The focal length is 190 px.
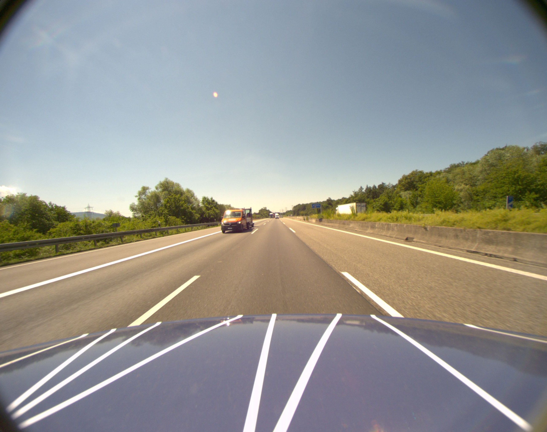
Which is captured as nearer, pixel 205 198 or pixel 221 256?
pixel 221 256

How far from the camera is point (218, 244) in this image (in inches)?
460

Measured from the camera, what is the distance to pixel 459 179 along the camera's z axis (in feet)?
125

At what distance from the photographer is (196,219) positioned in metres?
37.4

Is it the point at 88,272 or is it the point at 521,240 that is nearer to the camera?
the point at 521,240

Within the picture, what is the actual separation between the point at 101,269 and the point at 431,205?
4484 centimetres

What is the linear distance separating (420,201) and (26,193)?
104 meters

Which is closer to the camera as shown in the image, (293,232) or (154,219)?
(293,232)

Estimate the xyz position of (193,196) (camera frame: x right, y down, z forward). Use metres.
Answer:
(-18.48, -4.85, 44.01)

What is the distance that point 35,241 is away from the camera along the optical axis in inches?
397

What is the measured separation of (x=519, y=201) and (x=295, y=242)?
3113cm

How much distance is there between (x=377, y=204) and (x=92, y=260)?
196 ft

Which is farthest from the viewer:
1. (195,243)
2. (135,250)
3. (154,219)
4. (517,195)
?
(517,195)

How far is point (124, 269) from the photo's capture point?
657 cm

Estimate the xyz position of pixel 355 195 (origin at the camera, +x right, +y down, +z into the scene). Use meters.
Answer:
(29.34, -8.31, 69.25)

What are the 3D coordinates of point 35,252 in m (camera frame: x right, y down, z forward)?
(-12.38, 1.79, 9.95)

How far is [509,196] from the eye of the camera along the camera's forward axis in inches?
870

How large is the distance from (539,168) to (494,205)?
305 inches

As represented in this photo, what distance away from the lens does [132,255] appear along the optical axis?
9144 millimetres

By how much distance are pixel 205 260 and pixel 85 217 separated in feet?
51.0

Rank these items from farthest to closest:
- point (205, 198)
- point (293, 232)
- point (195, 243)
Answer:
1. point (205, 198)
2. point (293, 232)
3. point (195, 243)

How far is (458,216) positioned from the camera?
8.66 m

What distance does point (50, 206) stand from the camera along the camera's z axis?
54.6m
